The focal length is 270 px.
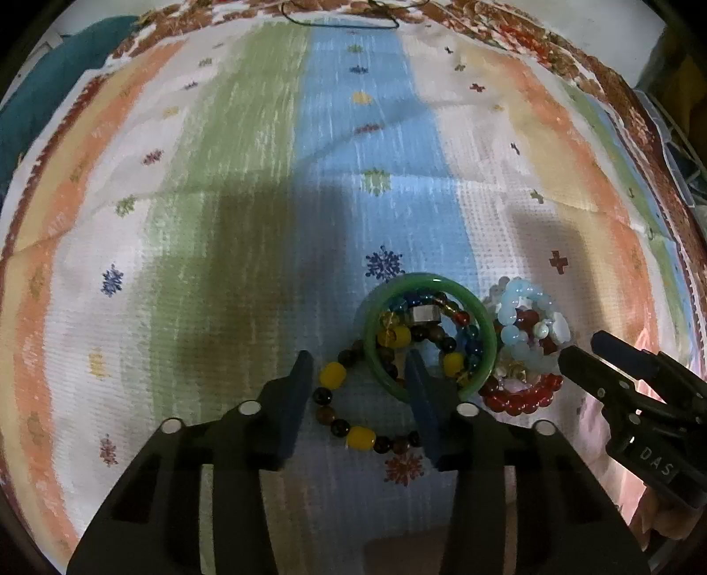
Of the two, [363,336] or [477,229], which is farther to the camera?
[477,229]

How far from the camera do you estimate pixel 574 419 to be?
0.444ft

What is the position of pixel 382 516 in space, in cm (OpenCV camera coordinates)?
(1.3, 12.4, 11.2)

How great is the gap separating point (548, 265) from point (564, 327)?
0.05 m

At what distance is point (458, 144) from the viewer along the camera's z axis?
191 mm

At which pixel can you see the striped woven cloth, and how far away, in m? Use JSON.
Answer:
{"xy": [264, 176], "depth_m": 0.165}

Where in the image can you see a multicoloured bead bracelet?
(423,309)

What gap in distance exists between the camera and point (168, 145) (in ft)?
0.54

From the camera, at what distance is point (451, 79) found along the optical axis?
0.767 feet

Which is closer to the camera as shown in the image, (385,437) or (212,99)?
(385,437)

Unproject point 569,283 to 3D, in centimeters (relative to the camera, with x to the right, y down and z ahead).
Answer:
(16.7, -0.7, 16.7)

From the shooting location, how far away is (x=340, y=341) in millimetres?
141

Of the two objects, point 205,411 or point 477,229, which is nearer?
point 205,411

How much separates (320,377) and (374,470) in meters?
0.06

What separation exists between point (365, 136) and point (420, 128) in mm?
50

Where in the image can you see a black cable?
[340, 27]

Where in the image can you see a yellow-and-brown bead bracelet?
(360,437)

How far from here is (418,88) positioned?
0.22 metres

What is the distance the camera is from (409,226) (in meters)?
0.17

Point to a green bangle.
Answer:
[486,335]

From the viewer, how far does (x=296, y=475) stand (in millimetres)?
113

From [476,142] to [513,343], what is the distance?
0.17m
